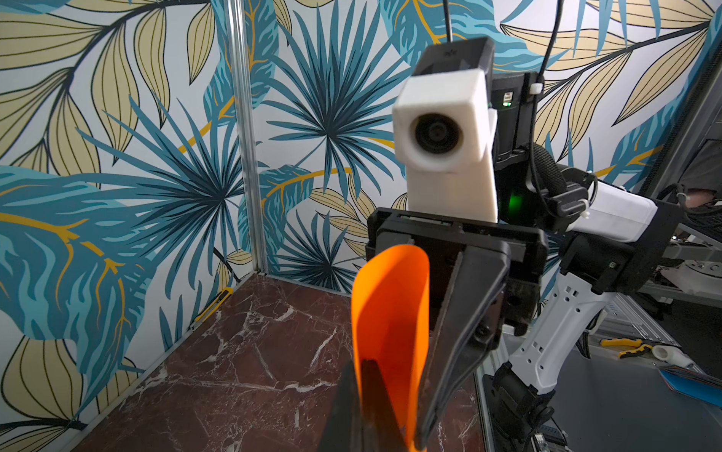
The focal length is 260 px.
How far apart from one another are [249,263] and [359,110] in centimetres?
61.5

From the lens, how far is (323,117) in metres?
0.70

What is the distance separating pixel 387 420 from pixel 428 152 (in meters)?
0.09

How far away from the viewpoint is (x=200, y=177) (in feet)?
2.15

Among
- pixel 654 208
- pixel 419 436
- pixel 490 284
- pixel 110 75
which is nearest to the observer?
pixel 419 436

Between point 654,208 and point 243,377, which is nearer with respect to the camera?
point 654,208

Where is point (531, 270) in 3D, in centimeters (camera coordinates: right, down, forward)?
(8.9, 2.2, 13.4)

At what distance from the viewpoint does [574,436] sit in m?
0.52

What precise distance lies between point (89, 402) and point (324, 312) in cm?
50.1

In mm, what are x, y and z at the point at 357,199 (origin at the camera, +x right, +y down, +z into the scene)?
(-9, -75, 767)

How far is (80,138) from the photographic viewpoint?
41.2 cm

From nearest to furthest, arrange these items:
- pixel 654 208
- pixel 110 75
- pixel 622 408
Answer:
pixel 654 208
pixel 110 75
pixel 622 408

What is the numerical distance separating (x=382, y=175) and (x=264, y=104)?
1.277ft

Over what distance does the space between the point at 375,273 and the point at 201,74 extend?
738 millimetres

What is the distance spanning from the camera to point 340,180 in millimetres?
757

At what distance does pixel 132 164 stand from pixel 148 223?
11.8 cm

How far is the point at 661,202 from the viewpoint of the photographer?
0.33 meters

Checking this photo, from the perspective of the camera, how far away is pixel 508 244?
0.441 feet

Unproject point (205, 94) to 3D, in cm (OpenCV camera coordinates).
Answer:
(-38.6, -30.5, 62.9)

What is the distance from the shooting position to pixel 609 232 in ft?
1.08

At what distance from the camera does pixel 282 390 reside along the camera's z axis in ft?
1.81

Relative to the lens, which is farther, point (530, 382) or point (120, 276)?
point (120, 276)

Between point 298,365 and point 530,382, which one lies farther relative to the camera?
point 298,365
